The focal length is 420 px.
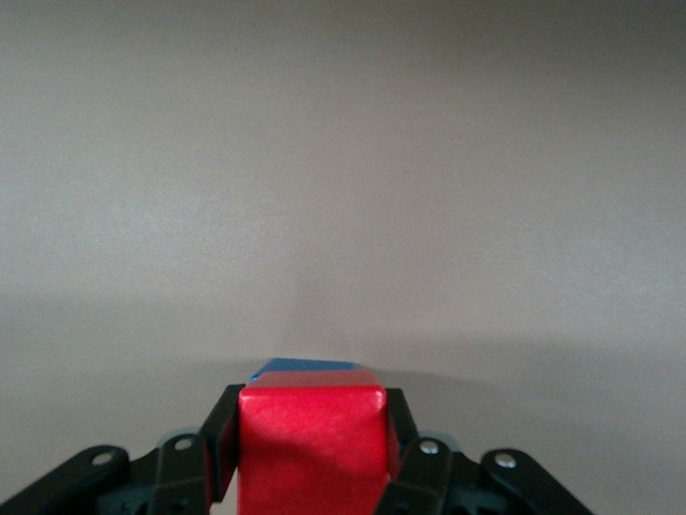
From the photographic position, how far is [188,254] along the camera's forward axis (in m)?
0.245

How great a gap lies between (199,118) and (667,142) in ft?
0.909

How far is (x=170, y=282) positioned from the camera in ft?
0.801

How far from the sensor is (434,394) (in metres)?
0.234

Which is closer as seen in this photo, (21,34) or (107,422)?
(107,422)

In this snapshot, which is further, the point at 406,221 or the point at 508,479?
the point at 406,221

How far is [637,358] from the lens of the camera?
23.2 cm

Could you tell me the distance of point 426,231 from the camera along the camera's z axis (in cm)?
24.1

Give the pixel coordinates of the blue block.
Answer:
(304,367)

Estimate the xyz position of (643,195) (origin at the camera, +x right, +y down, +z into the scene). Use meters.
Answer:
(0.173, -0.037, 0.238)

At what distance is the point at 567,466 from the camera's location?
0.229 meters

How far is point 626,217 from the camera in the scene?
0.237 metres

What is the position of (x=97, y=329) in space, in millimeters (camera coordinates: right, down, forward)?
(-147, 42, 243)

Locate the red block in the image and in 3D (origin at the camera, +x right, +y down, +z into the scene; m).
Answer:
(311, 446), at (-0.012, 0.064, 0.141)

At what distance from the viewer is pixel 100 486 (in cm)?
9.8

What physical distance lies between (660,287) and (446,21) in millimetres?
200

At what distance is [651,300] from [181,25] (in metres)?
0.324

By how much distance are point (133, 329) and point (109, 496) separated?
15.9cm

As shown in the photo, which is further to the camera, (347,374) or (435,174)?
(435,174)
